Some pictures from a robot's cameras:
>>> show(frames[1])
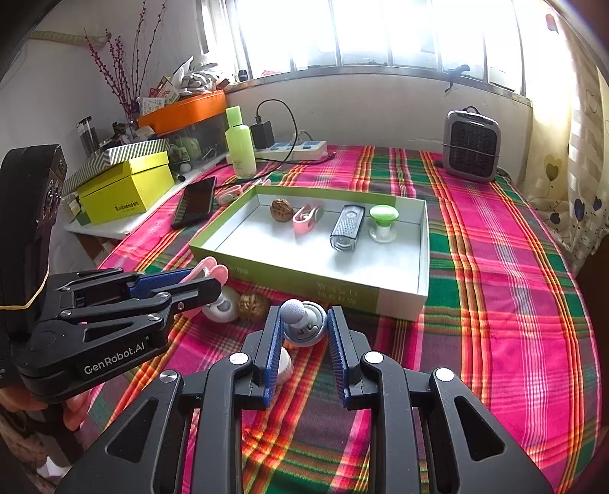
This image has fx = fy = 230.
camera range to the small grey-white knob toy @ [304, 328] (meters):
0.113
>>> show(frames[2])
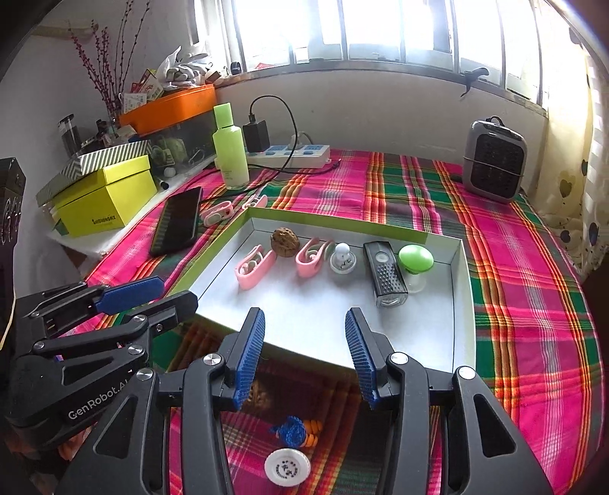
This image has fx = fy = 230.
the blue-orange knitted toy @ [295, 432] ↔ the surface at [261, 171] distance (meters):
0.436
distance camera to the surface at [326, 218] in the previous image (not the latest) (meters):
0.301
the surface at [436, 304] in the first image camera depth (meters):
0.183
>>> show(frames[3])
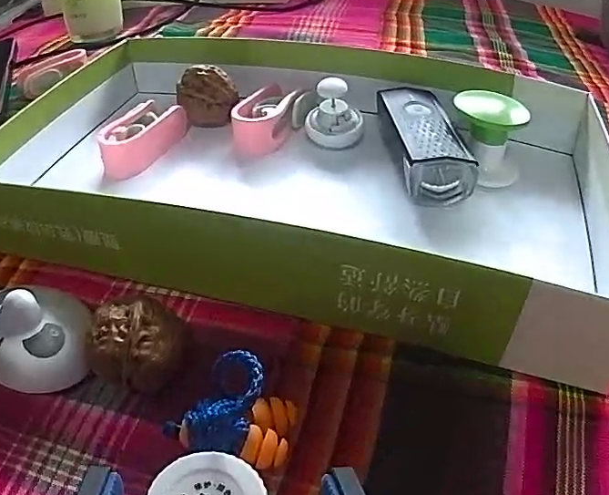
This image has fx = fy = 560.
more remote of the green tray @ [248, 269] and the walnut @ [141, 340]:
green tray
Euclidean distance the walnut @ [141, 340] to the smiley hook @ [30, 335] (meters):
0.034
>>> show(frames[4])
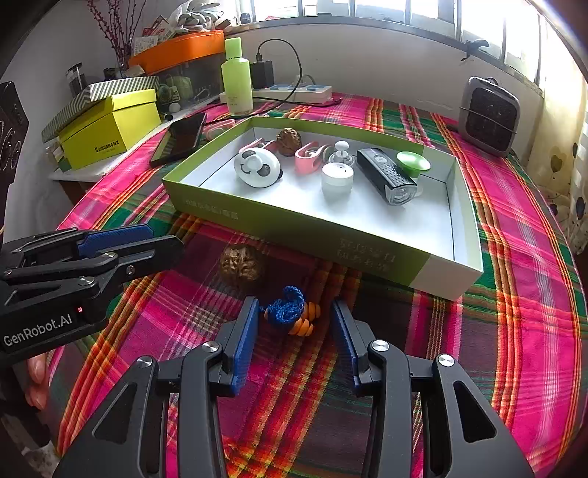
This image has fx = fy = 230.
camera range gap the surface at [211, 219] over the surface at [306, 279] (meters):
0.032
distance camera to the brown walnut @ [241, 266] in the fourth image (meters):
0.122
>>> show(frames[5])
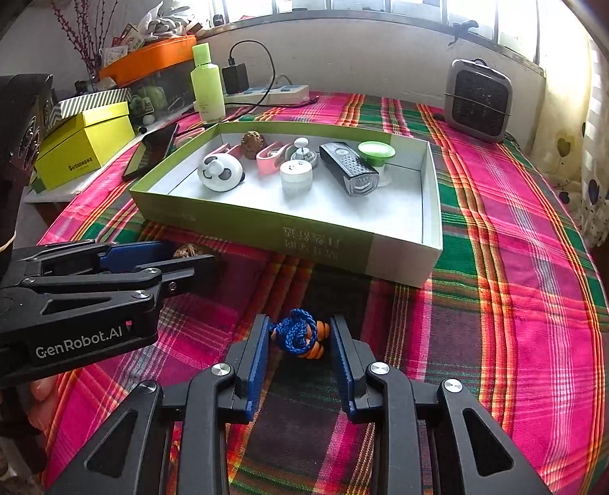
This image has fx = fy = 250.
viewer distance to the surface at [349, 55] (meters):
0.456
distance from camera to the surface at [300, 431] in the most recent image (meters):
0.091
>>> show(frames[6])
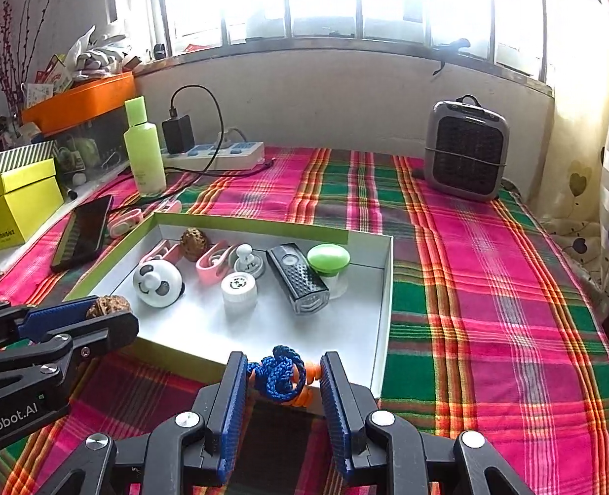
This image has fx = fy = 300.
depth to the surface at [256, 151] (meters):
0.477
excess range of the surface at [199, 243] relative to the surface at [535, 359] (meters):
0.088
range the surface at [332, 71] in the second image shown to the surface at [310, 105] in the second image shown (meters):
0.111
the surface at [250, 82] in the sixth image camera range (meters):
0.568
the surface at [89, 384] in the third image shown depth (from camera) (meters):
0.152
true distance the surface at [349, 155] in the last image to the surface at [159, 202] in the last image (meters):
0.325
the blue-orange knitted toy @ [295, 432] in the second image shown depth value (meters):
0.112
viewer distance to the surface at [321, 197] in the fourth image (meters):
0.186
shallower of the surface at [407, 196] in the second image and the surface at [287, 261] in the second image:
surface at [287, 261] in the second image
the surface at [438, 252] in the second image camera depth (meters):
0.209
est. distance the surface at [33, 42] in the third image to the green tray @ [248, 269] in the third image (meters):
0.394
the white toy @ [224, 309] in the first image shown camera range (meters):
0.194
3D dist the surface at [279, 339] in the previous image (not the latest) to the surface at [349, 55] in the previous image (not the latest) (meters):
0.627
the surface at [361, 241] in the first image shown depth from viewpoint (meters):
0.259
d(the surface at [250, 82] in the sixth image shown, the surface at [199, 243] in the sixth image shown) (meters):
0.463
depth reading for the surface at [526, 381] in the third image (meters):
0.152
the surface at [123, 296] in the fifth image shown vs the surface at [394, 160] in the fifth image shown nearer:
surface at [123, 296] in the fifth image shown
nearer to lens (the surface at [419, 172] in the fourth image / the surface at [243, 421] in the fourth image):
surface at [243, 421] in the fourth image
